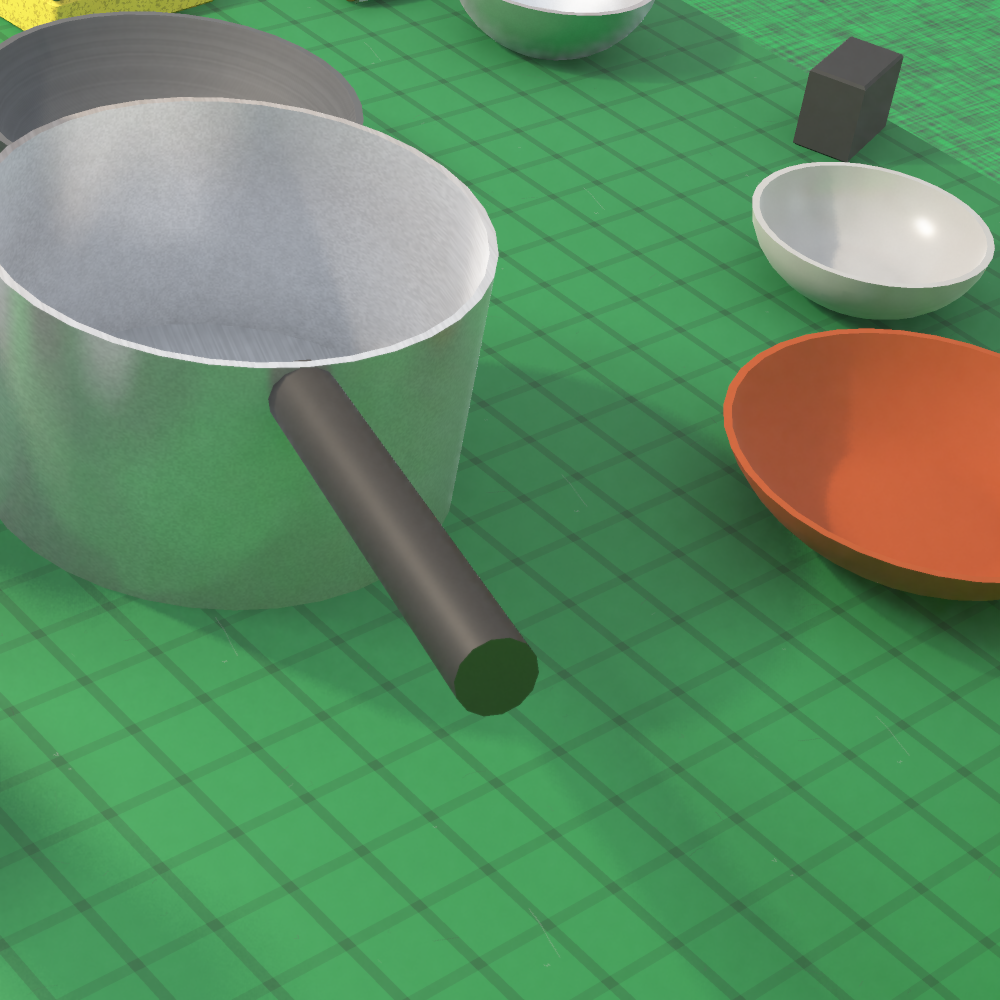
I want to know how far the bowl @ (869, 239) is from the camera. Use a full sentence.
Judging by eye, the bowl @ (869, 239) is 100.6 cm from the camera.
Estimate depth: the point at (125, 437). Use a full sentence.
The point at (125, 437) is at a depth of 72.6 cm.
Of the two, the block @ (847, 99) and the pot @ (217, 438), which one is farther back? Use a full sentence.
Comparing the pot @ (217, 438) and the block @ (847, 99), the more distant object is the block.
What's the depth of the point at (395, 356) in this frame? Use a full sentence.
The point at (395, 356) appears at a camera distance of 72.5 cm.
